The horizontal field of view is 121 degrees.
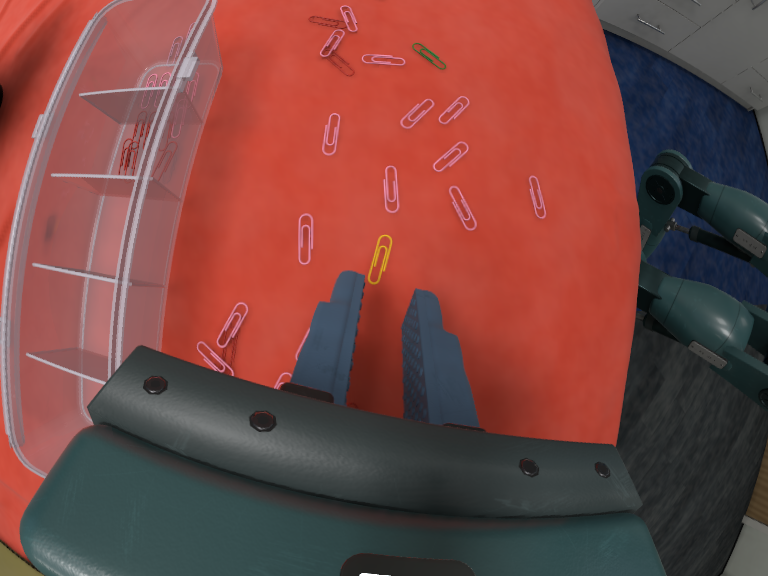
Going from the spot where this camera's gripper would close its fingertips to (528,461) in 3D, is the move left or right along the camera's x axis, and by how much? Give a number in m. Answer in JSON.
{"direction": "right", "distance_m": 0.028}

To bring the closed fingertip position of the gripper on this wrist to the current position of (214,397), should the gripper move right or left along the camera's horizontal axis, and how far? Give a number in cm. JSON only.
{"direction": "left", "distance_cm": 3.0}

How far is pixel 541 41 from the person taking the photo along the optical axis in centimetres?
21.5

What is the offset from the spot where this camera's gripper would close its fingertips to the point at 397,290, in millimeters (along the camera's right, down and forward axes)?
(7, -4, 43)

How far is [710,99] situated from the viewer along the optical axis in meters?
1.178

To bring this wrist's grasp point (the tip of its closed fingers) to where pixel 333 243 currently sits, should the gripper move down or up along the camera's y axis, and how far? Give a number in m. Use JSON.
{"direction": "up", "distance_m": 0.029}

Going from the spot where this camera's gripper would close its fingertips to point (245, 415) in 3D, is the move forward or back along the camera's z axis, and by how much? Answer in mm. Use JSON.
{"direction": "back", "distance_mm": 97}

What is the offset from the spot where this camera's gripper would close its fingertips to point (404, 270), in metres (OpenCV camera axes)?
(0.011, -0.015, 0.044)

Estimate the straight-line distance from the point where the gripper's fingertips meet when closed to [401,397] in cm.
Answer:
7.0

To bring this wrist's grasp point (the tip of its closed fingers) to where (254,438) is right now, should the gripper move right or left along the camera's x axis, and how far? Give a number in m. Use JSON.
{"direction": "left", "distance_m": 0.021}

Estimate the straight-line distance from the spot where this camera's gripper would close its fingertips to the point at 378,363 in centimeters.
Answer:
5.4

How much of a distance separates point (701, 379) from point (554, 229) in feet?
5.182

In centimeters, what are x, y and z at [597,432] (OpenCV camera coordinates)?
(14.8, 10.0, 20.7)

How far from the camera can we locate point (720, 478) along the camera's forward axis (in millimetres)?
1112

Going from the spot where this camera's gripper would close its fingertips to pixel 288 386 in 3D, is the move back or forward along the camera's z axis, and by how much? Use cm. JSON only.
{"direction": "back", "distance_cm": 7.6}

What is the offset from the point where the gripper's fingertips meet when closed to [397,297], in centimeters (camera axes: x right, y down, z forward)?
(0.7, 0.0, 4.3)

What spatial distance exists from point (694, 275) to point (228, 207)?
162.5 centimetres

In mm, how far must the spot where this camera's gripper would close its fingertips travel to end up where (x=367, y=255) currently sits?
49

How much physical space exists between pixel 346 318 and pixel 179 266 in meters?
0.127

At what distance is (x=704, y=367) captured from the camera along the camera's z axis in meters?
1.091
